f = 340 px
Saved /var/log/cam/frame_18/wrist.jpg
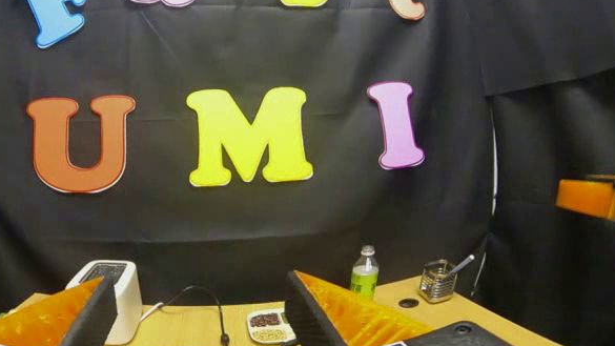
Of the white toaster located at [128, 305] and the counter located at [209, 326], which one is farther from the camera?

counter

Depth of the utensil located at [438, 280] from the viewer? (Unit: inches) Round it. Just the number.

30

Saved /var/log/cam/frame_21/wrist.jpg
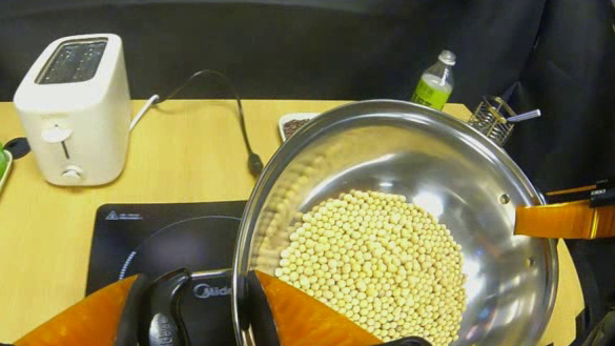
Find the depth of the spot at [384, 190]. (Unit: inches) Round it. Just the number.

11

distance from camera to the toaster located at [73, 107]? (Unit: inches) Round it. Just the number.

11

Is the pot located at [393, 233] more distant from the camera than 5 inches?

Yes.

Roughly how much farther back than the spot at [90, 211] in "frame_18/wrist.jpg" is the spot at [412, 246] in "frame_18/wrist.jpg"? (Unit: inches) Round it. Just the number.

12

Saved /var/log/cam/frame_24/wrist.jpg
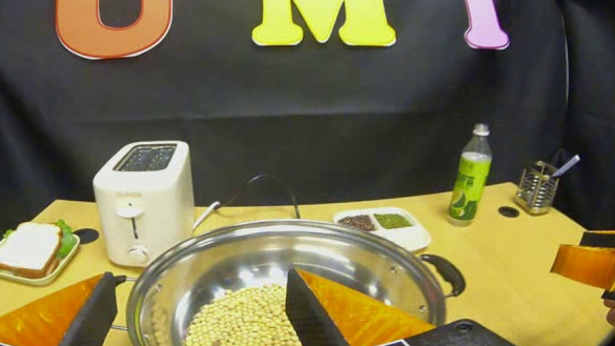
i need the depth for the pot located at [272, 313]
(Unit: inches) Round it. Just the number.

12

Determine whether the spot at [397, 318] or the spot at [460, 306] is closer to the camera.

spot at [397, 318]

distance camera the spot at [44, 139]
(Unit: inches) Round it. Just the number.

23

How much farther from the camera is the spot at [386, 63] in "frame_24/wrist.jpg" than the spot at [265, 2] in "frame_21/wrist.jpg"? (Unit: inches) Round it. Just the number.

7

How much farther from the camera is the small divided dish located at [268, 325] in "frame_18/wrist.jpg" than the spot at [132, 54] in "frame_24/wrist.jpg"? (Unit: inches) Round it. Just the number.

4

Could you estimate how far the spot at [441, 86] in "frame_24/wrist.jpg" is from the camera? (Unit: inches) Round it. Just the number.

31

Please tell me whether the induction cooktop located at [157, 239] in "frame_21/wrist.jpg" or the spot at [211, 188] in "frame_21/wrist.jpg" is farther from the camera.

spot at [211, 188] in "frame_21/wrist.jpg"

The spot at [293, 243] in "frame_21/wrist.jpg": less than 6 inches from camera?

No.

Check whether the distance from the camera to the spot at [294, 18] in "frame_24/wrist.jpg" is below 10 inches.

No.

